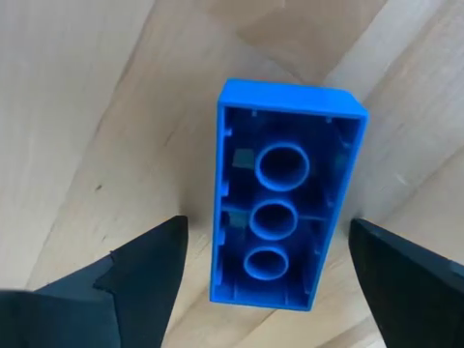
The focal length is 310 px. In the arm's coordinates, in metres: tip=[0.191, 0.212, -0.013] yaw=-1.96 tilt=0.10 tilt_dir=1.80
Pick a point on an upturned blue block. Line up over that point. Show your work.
Upturned blue block: at (286, 209)
Spot straight below the gripper: (270, 231)
Offset right in the image ~ 0.004 m
Offset up in the image ~ 0.017 m
Image right, in the arm's axes = (cos(yaw), sin(yaw)) = (cos(-1.96), sin(-1.96)) = (-0.379, -0.925)
Image up, in the arm's axes = (-sin(yaw), cos(yaw)) = (0.925, -0.379)
Move = offset right * image right + offset up * image up = 0.004 * (-0.379, -0.925) + 0.017 * (0.925, -0.379) = (0.014, -0.010) m
New position = tip + move = (0.191, 0.212) + (0.014, -0.010) = (0.205, 0.202) m
Distance to move = sqrt(0.014**2 + (-0.010)**2) = 0.017 m
Lined up already (within 0.02 m)? 0.017 < 0.02, so yes
